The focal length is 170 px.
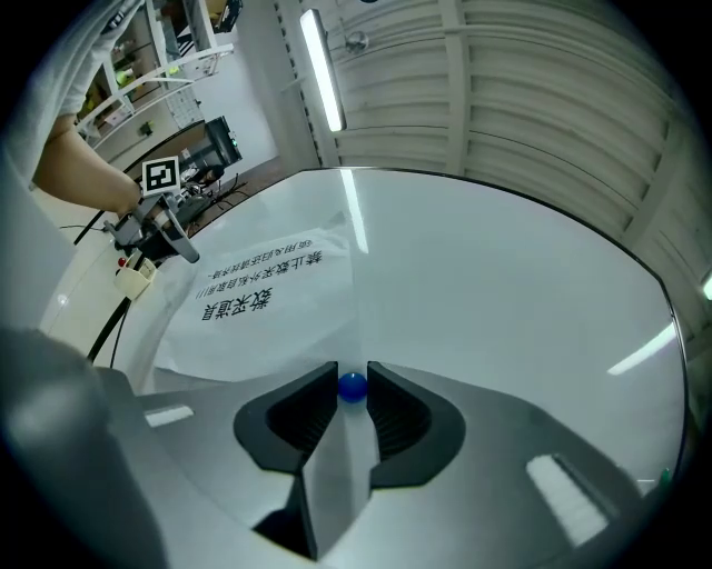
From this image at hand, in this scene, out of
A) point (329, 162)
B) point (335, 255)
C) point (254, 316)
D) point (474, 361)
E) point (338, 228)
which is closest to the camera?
point (474, 361)

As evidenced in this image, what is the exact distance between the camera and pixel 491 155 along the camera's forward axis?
884 millimetres

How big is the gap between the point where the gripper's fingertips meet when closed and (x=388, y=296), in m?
0.07

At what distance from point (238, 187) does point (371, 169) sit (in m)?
1.86

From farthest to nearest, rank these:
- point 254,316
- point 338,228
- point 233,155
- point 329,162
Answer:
point 233,155, point 329,162, point 338,228, point 254,316

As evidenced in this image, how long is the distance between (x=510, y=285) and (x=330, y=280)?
0.569 ft

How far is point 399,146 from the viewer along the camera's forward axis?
1.33 metres

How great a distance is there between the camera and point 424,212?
0.723 ft

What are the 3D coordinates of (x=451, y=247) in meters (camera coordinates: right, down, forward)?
(0.103, -0.038, 0.167)

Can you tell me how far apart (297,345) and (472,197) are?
0.33 m

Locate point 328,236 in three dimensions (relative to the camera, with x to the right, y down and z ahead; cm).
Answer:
(-3.8, -6.3, 22.5)

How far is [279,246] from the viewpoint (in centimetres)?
23.4

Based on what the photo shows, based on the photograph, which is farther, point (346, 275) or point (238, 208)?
point (238, 208)

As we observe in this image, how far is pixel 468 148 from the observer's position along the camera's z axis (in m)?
0.98

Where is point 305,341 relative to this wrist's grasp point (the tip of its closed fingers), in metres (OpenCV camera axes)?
(-0.035, -0.004, 0.023)

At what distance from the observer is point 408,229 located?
20.1 cm

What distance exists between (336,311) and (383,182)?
1.015ft

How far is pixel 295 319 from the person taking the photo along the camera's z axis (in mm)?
146

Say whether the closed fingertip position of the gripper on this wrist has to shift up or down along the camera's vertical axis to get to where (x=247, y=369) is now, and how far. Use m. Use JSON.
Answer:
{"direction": "down", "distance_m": 0.021}

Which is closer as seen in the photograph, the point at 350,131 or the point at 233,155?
the point at 350,131

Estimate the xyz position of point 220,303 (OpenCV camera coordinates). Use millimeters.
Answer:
(-169, 27, 175)

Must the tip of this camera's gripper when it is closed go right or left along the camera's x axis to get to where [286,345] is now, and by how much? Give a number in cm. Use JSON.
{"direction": "left", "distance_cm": 5.1}

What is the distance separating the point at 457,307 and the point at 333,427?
0.12m

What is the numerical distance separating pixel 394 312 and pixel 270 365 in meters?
0.11

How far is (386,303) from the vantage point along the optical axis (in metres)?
0.14

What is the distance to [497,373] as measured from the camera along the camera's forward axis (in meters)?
0.08

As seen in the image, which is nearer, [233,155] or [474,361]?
[474,361]
